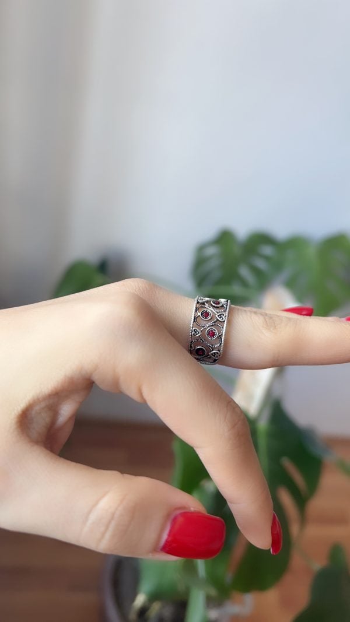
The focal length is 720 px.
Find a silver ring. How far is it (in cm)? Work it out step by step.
Location: (208, 329)
Edges: (203, 364), (212, 298)
Size in the image = √((212 − 203)² + (364 − 298)²) = 67 px
Actual size ≈ 1.9 cm
Depth = focal length × actual size ÷ size in the image = 720 × 1.9 ÷ 67 = 20.4 cm
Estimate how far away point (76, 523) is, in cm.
17.3
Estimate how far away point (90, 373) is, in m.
0.175
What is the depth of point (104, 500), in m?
0.172
